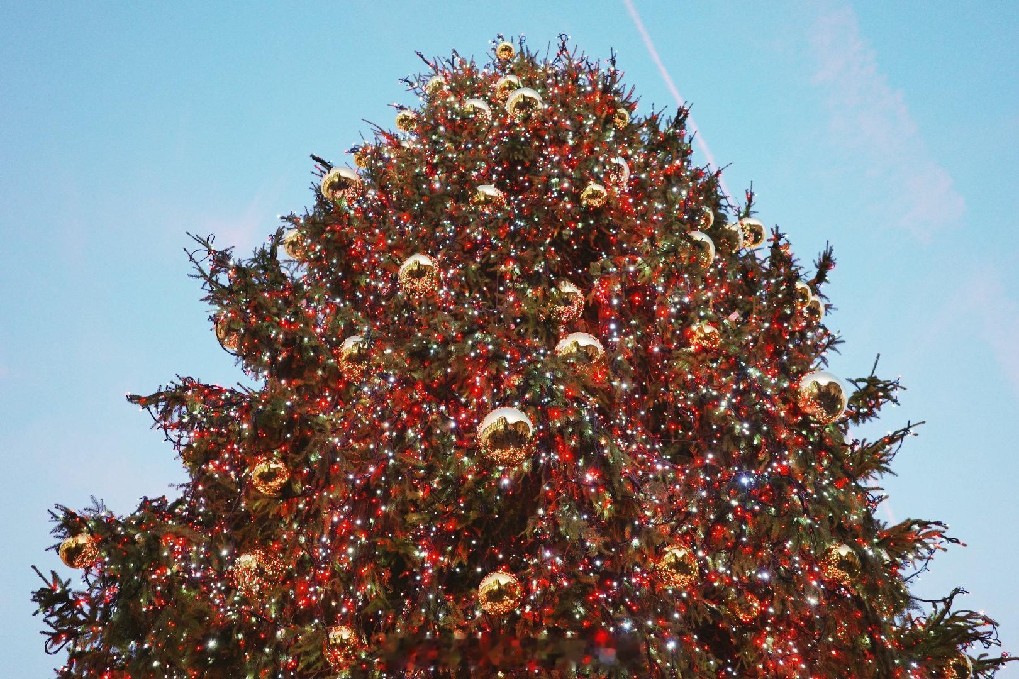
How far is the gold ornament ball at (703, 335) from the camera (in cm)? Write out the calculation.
Opposite edges: (686, 335), (720, 335)
True span ≈ 25.2 cm
Apparent span = 720 - 686 = 34 px
Focal length ≈ 600 px
Distance from the camera = focal length * true span / apparent span = 600 * 25.2 / 34 = 444.7 cm
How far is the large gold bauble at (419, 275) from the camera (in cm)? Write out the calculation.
Opposite edges: (418, 253), (418, 296)
True span ≈ 30.0 cm
Apparent span = 296 - 253 = 43 px
Distance from the camera = focal length * true span / apparent span = 600 * 30.0 / 43 = 418.6 cm
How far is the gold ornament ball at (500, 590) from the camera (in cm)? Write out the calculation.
Opposite edges: (477, 592), (523, 592)
True span ≈ 24.3 cm
Apparent span = 523 - 477 = 46 px
Distance from the camera = focal length * true span / apparent span = 600 * 24.3 / 46 = 317.0 cm
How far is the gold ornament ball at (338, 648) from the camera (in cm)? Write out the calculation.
Opposite edges: (340, 625), (340, 672)
True span ≈ 25.5 cm
Apparent span = 672 - 625 = 47 px
Distance from the camera = focal length * true span / apparent span = 600 * 25.5 / 47 = 325.5 cm
